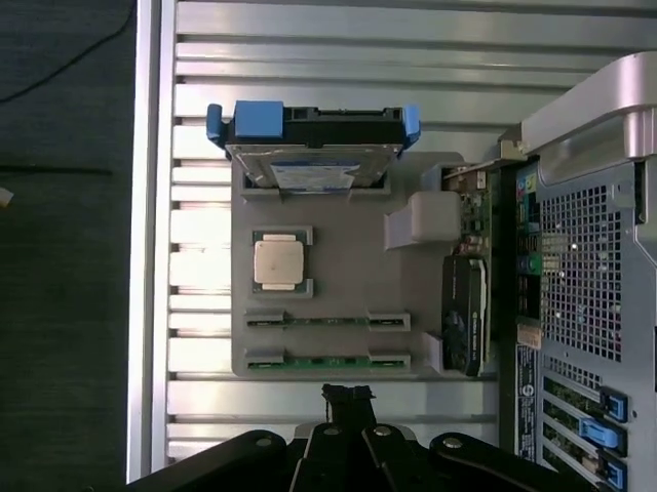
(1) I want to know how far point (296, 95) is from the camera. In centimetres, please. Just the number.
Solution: 38.5
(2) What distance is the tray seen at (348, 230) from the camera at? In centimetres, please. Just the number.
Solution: 37.3
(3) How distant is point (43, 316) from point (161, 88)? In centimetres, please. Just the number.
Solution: 113.2
